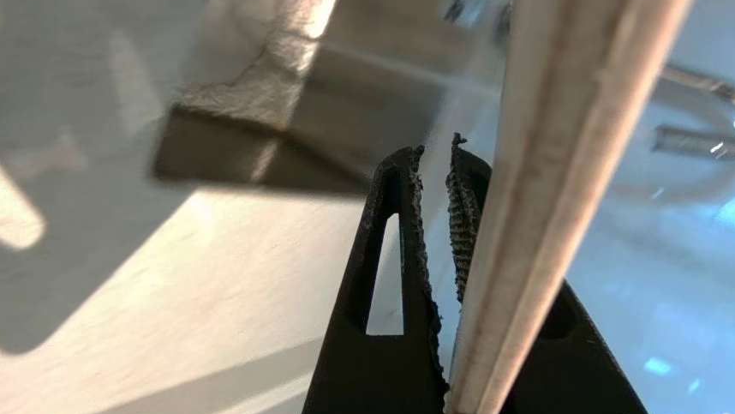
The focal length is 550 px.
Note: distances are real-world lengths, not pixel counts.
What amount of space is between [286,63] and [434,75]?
0.598ft

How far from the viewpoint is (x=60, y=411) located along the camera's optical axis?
0.336m

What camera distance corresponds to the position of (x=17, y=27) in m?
0.220

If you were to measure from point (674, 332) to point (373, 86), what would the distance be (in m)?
0.451

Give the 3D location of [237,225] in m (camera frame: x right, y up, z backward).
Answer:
(-0.092, -0.013, -0.393)

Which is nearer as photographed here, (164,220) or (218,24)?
(164,220)

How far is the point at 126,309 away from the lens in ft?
1.119

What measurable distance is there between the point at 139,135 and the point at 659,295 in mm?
583

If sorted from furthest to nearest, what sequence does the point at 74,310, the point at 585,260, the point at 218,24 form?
the point at 585,260
the point at 218,24
the point at 74,310

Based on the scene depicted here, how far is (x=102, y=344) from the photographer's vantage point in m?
0.339

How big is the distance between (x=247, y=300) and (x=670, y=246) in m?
0.482

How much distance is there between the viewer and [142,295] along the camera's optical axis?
346 millimetres

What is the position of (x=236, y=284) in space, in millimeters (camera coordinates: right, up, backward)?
(-100, -59, -422)

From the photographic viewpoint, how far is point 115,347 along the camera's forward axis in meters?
0.348

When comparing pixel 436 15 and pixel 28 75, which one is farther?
pixel 436 15

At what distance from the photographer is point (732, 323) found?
23.35 inches

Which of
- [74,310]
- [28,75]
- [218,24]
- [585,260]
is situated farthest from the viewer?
[585,260]

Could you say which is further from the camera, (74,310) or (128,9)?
(74,310)

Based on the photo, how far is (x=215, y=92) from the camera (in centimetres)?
60.0

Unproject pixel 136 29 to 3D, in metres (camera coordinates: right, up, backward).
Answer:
(-0.110, 0.085, -0.261)

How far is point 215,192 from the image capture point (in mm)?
357

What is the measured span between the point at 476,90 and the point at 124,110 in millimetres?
445

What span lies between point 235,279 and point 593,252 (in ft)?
1.437
